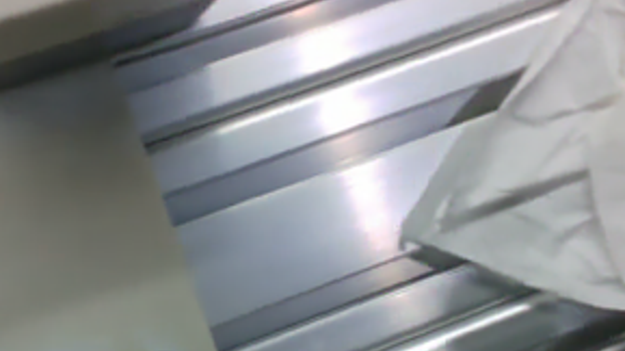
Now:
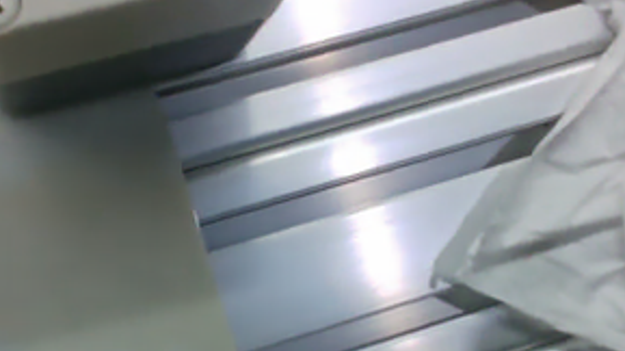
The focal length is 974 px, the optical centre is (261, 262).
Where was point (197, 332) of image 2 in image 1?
[168, 307]
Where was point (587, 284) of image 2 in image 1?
[555, 238]
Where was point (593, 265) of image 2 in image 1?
[561, 218]
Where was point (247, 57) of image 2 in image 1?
[209, 22]
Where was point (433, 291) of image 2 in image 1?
[402, 253]
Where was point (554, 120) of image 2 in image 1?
[519, 73]
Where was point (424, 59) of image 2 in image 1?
[386, 16]
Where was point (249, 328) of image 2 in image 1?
[220, 299]
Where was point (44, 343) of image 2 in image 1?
[15, 327]
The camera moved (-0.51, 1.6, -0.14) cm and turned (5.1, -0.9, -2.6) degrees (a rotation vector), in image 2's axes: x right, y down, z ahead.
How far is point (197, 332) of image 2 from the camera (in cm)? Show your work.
In image 1: (168, 307)
Lens distortion: small
With the camera's turn undone = (168, 307) rotated by (-5.1, 0.9, 2.6) degrees = (179, 390)
Shift in y = 390 − 332 = 58 px
Pixels from centre = 390 − 262 = 128 px
Depth = (focal length × move down − pixels from centre × move ahead) / shift = (974 × 1.6 − 128 × (-0.14)) / 58 = (1558.4 − (-17.92)) / 58 = 1576.32 / 58 = 27.2 cm
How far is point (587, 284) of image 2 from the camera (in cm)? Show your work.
In image 1: (555, 238)
Lens distortion: small
With the camera's turn undone = (555, 238) rotated by (-5.1, 0.9, 2.6) degrees = (571, 339)
Shift in y = 339 − 284 = 55 px
Pixels from centre = 339 − 262 = 77 px
Depth = (focal length × move down − pixels from centre × move ahead) / shift = (974 × 1.6 − 77 × (-0.14)) / 55 = (1558.4 − (-10.78)) / 55 = 1569.18 / 55 = 28.5 cm
